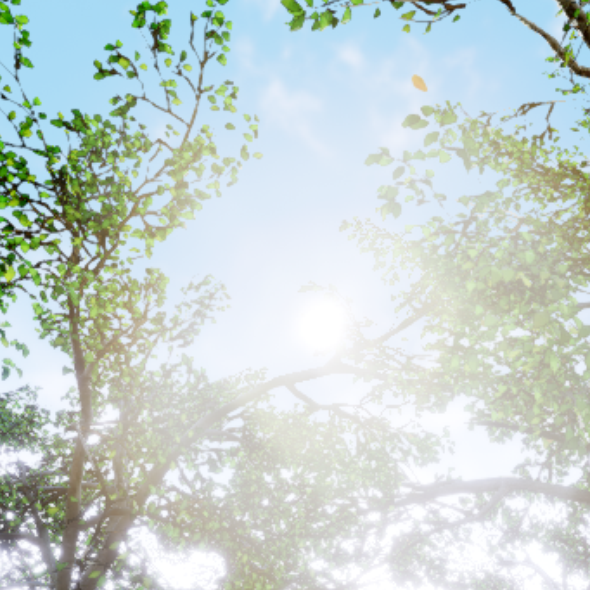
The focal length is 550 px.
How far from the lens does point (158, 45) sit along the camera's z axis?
7133mm

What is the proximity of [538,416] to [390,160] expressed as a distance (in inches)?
119

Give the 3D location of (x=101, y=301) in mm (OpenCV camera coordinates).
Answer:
(-2189, 134, 6680)

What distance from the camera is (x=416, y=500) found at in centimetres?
863

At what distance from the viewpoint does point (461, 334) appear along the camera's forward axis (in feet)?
18.4

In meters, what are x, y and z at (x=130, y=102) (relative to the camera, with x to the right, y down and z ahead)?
(-1.99, -2.34, 7.44)

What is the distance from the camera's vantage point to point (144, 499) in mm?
10769

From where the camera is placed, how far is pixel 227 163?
7086 mm

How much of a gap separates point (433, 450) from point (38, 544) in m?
8.23

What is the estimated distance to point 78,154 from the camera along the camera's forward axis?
692 cm

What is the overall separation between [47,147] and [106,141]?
2.52 feet

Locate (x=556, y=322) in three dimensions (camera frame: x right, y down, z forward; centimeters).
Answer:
(186, 21, 374)

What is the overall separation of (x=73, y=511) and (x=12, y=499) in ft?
7.22

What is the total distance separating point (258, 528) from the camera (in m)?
9.45

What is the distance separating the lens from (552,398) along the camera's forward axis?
4893 millimetres

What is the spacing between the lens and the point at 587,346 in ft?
11.8
